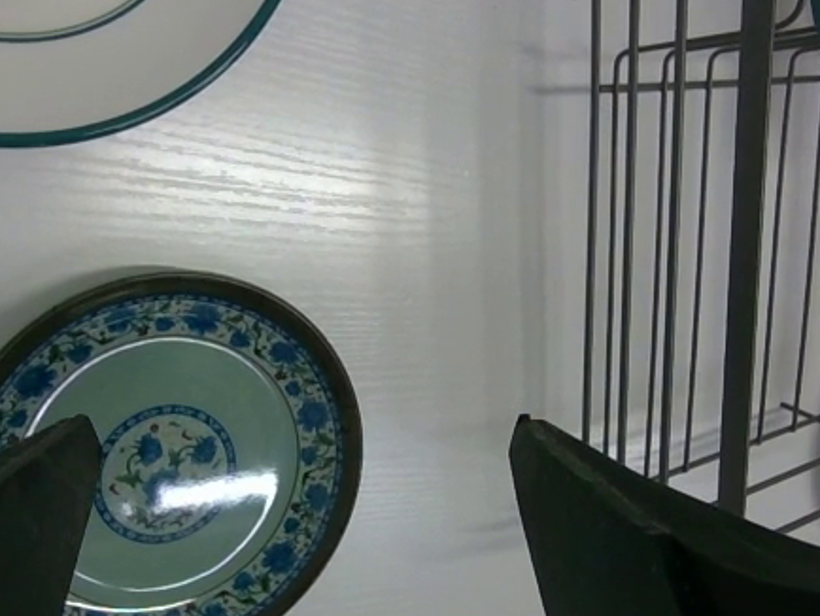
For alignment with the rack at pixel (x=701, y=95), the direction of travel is right.
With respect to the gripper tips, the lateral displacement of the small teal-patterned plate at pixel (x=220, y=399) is 3.5 cm to the left.
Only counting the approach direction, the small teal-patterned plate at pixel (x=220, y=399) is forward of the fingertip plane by 8.0 cm.
